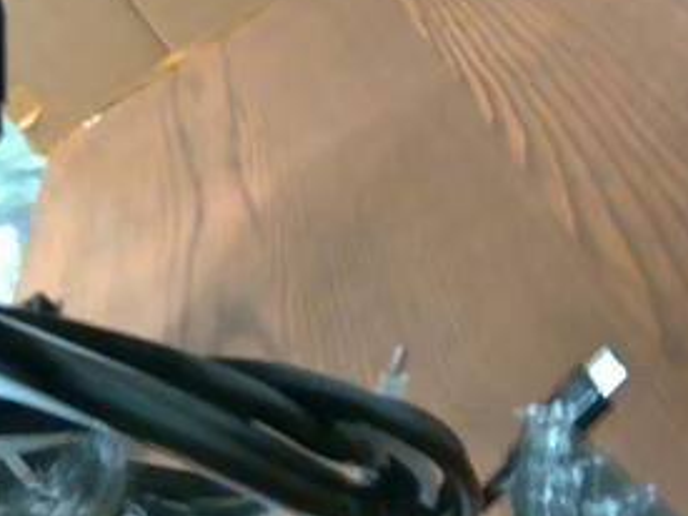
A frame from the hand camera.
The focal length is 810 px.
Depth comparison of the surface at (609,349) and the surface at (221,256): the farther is the surface at (221,256).
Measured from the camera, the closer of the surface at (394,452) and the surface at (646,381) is the surface at (394,452).
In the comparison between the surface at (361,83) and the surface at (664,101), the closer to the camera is the surface at (664,101).
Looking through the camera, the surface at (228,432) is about 0.108 m away.
